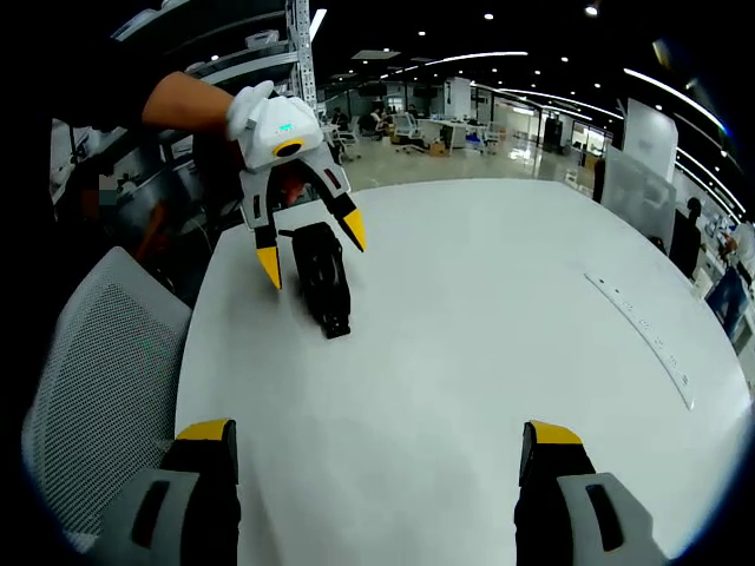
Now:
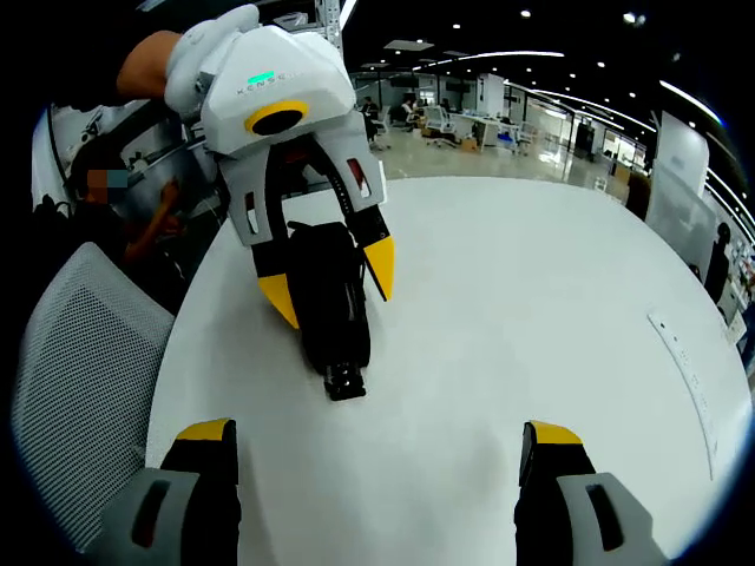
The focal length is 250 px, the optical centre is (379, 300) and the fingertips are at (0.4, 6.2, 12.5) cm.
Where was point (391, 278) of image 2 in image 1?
[363, 241]
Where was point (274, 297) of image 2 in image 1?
[268, 265]
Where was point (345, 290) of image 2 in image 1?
[331, 259]
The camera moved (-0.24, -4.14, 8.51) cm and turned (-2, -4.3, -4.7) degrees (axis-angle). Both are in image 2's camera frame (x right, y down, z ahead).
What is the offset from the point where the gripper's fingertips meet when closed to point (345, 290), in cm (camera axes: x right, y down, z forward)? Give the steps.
Same point in image 1: (331, 259)
Lens distortion: small
With the camera's turn undone = (331, 259) rotated by (2, 4.3, 4.7) degrees = (354, 247)
Disparity in y = 247 − 290 = -43 px
Pixels from centre = 247 − 300 = -53 px
Depth = (focal length × move down − pixels from centre × move ahead) / disparity = (250 × (-4.14) − (-53) × 8.51) / (-43) = (-1035 − (-451.03)) / (-43) = -583.97 / (-43) = 13.6 cm
Right of the camera = (x − centre x) × depth / focal length = (345 − 379) × 13.6 / 250 = -1.8 cm
Down from the camera = (y − centre y) × depth / focal length = (290 − 300) × 13.6 / 250 = -0.5 cm
Offset = (right, down, depth) − fingertips = (-1.8, -0.5, 13.6) − (0.4, 6.2, 12.5) = (-2.2, -6.7, 1.1) cm
Would the fingertips close on that exact spot? no
